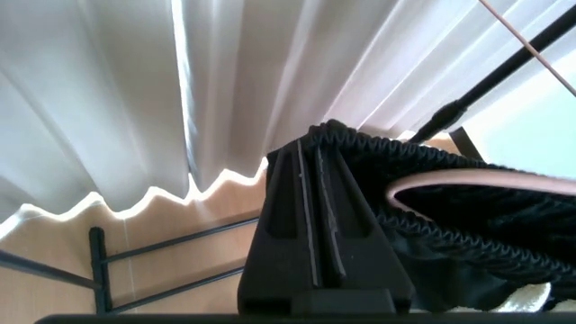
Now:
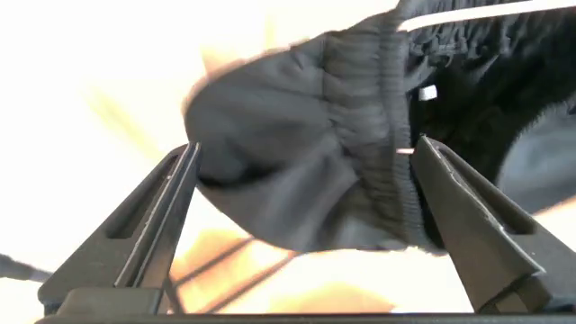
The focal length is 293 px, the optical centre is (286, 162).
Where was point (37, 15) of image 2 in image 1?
out of view
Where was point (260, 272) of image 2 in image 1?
[210, 272]
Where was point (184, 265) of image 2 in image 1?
[124, 240]
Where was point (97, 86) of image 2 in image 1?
out of view
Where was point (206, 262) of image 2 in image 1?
[152, 243]
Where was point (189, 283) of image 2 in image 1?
[123, 262]
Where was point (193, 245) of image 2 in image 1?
[142, 219]
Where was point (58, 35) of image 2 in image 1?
out of view
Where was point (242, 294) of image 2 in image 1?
[182, 292]
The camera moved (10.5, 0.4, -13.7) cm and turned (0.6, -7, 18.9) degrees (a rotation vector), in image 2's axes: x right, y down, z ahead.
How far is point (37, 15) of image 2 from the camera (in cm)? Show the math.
In image 1: out of view, so can't triangulate
Depth by eye ≈ 44.6 cm
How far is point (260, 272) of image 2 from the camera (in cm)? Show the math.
In image 1: (210, 272)
Lens distortion: small
Corrected for the turn = (210, 272) rotated by (-0.6, 7, -18.9) degrees = (286, 286)
Parallax in x = 286 − 260 = 26 px
Pixels from centre = 286 − 286 = 0 px
Depth = (focal length × move right − pixels from centre × move ahead) / parallax = (293 × 10.5 − 0 × (-13.7)) / 26 = (3076.5 − 0) / 26 = 3076.5 / 26 = 118.3 cm
